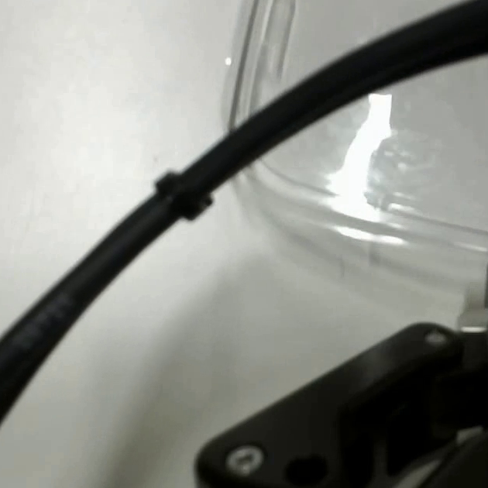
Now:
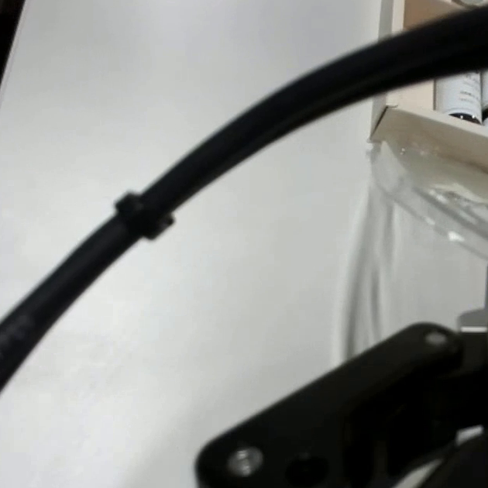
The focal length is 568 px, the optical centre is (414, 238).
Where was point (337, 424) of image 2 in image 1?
on the gripper
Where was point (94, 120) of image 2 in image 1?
out of view
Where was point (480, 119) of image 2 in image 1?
out of view
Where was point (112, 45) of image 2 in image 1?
out of view
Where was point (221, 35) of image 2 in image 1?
out of view
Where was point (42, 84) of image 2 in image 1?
out of view
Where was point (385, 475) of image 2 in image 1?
on the gripper
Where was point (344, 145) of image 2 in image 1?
out of view
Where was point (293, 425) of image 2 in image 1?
on the gripper
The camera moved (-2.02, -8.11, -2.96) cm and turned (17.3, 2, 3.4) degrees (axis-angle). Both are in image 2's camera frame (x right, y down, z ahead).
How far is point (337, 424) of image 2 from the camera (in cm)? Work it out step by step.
Match in image 1: it moves with the camera, so can't triangulate
Depth by eye ≈ 9.4 cm
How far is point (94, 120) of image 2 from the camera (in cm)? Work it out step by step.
Match in image 1: out of view, so can't triangulate
Depth by eye ≈ 23.0 cm
